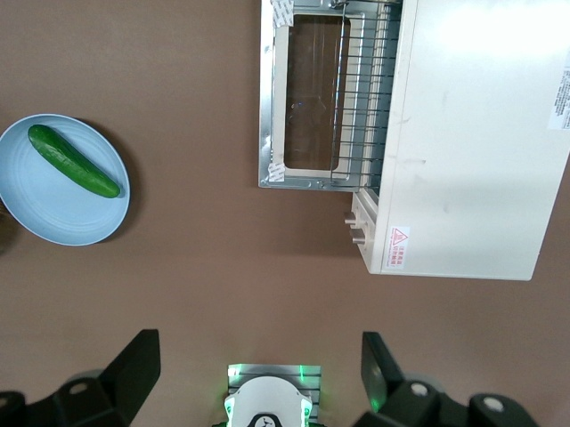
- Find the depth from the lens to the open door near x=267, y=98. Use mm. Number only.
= 516
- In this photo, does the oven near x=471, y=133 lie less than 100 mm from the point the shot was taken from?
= Nope
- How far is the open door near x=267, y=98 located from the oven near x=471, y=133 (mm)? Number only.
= 288
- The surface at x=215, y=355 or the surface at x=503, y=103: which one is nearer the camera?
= surface at x=503, y=103
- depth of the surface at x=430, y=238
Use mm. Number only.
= 400
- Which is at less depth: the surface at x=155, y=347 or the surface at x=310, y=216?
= surface at x=155, y=347
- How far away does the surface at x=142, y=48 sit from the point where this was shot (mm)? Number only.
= 525
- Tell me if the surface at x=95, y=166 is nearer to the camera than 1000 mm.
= Yep
